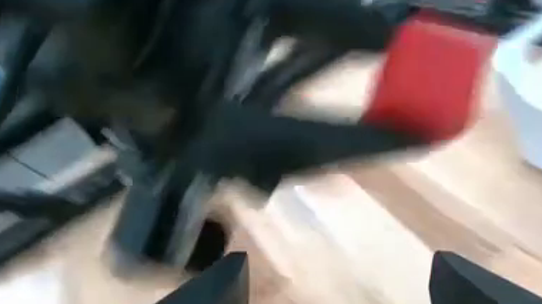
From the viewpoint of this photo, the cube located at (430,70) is 15.6 centimeters away.
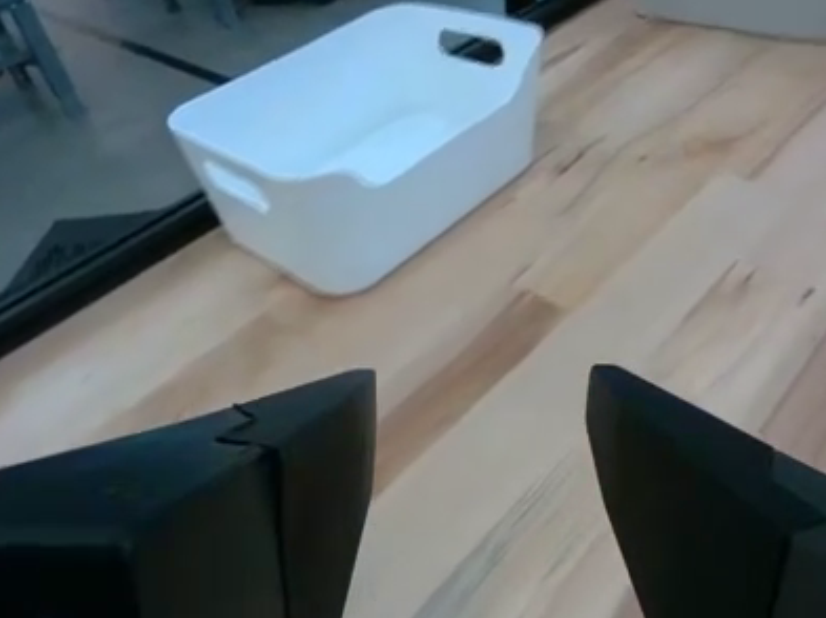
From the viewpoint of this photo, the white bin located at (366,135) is 49.9 centimeters away.
